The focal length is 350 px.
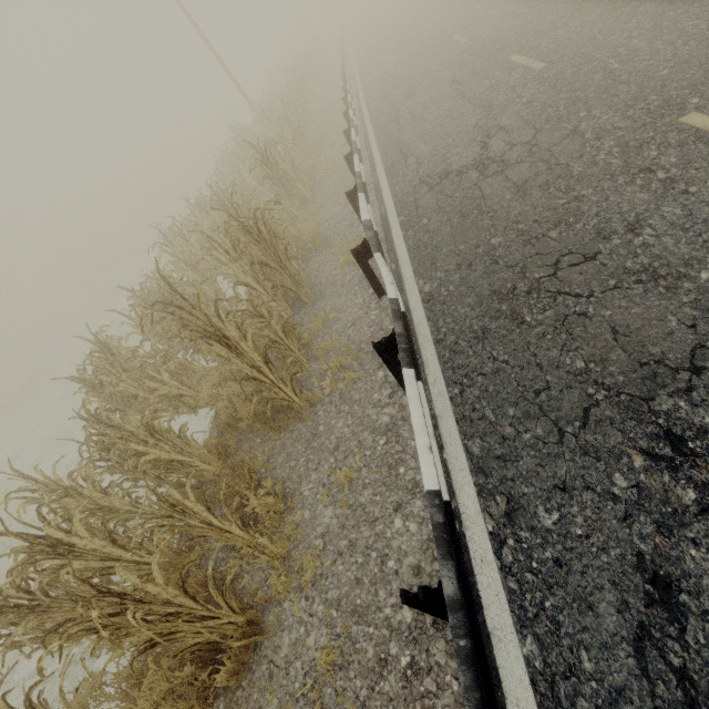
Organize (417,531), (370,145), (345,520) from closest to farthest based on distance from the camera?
(417,531)
(345,520)
(370,145)

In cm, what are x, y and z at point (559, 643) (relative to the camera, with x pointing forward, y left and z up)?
(208, -120, -169)

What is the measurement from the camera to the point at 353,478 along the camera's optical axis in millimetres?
3654

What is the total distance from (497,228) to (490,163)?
73.3 inches

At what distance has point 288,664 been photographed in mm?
2875

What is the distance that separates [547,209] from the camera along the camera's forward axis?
172 inches

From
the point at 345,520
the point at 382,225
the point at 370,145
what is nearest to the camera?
the point at 345,520

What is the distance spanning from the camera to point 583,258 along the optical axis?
12.0ft

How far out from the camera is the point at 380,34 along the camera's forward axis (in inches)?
877

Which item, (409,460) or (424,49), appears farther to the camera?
(424,49)

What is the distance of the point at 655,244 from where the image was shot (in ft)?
10.9

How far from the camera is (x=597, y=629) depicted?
2.03 meters

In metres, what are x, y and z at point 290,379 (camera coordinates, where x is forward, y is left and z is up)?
(4.25, 0.76, -0.30)

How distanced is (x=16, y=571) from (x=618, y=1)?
1326 cm

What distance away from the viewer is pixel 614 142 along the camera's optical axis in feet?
14.8

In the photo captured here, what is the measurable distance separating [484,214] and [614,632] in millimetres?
4658

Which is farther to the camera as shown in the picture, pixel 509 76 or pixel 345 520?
pixel 509 76

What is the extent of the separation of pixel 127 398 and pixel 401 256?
5357 mm

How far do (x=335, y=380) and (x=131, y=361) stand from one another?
488 centimetres

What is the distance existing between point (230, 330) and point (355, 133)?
6.77 m

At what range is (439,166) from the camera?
667 cm

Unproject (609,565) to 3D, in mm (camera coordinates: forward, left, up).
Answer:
(2156, -1553, -1284)
